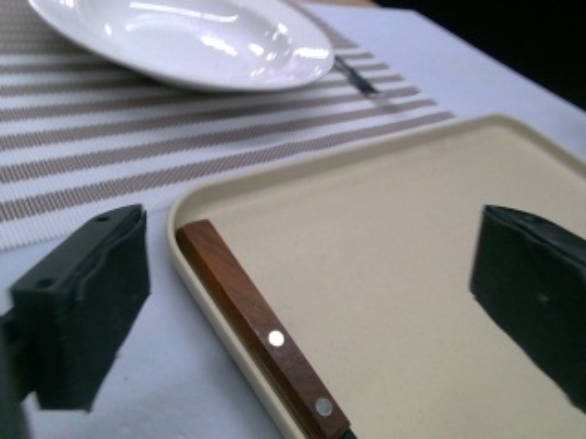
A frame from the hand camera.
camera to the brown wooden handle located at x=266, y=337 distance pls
roughly 5.6 inches
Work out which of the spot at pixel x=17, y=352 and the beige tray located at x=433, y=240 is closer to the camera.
the spot at pixel x=17, y=352
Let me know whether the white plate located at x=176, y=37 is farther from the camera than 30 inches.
no
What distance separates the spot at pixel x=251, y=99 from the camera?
roughly 11.3 inches
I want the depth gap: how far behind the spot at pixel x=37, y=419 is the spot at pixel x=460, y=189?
roughly 7.1 inches
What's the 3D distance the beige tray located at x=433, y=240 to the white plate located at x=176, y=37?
roughly 9.5 inches
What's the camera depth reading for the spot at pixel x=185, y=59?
roughly 11.3 inches
